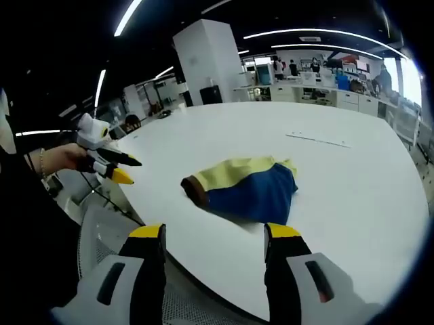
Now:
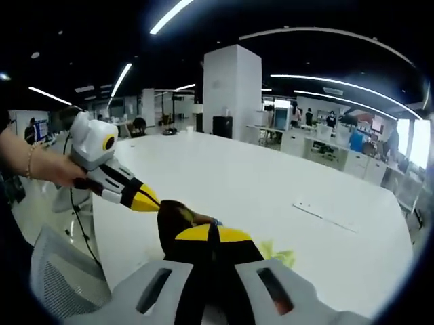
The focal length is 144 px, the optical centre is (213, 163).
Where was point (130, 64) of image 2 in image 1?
[104, 70]
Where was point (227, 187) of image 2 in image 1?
[228, 136]
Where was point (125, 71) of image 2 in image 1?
[101, 78]
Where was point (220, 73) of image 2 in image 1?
[193, 49]
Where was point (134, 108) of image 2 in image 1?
[121, 109]
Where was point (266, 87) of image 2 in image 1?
[243, 50]
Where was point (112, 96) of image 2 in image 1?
[95, 106]
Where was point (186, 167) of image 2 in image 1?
[190, 133]
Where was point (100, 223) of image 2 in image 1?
[131, 196]
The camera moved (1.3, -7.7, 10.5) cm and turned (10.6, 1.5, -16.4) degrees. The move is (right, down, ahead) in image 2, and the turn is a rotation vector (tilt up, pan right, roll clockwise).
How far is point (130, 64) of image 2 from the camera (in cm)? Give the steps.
Match in image 1: (104, 70)
Lens distortion: too large to triangulate
Estimated depth: about 295.5 cm
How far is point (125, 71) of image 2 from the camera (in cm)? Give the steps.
Match in image 1: (101, 78)
Lens distortion: too large to triangulate
Estimated depth: about 331.2 cm
